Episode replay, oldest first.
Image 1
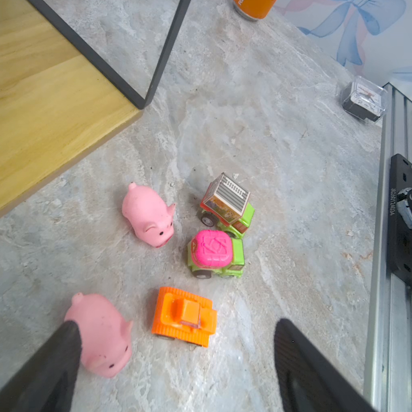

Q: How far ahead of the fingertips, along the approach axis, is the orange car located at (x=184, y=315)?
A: Estimated 55 mm.
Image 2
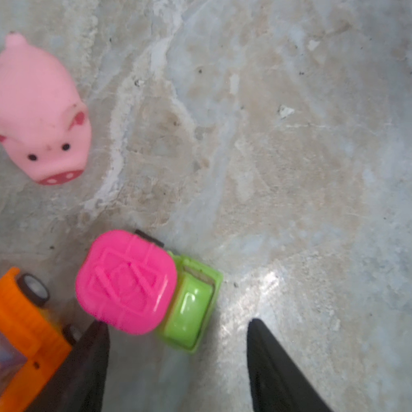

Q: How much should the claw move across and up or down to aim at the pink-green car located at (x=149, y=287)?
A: The move is 8 mm to the left and 25 mm up.
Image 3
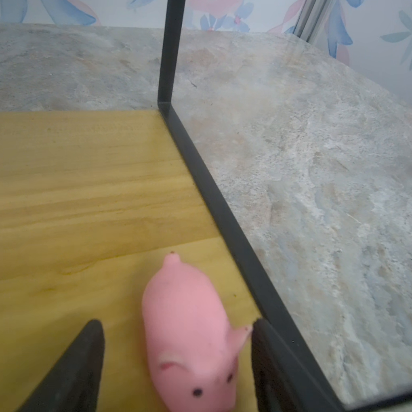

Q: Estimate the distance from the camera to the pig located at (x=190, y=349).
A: It's roughly 84 mm from the lens.
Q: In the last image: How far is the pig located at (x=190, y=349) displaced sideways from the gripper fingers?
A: Probably 5 mm to the right.
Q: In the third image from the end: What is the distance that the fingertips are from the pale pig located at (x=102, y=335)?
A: I'd put it at 83 mm.
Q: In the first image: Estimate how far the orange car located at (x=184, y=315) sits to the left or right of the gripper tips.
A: Roughly 6 mm to the right.
